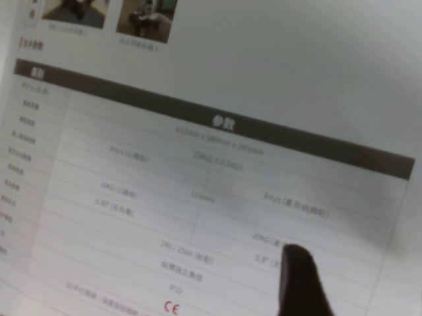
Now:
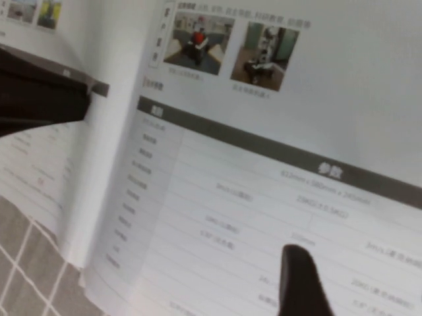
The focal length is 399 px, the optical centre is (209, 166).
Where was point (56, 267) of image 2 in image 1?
out of view
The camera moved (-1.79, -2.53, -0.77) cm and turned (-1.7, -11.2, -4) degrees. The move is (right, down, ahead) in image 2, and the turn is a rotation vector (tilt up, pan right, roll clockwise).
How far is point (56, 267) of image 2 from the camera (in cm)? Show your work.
Same point in image 1: out of view, so can't triangulate
Estimated depth: about 29.0 cm
